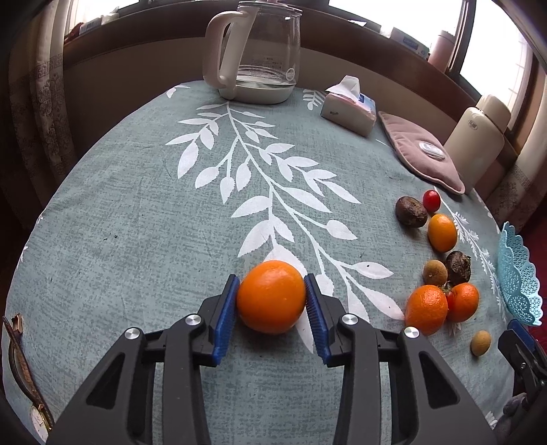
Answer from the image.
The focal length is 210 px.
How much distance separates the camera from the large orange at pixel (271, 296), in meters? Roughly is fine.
0.10 metres
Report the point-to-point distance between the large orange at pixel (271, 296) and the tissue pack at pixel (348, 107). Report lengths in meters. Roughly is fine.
0.33 metres
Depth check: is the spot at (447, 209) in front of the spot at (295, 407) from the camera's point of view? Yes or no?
no
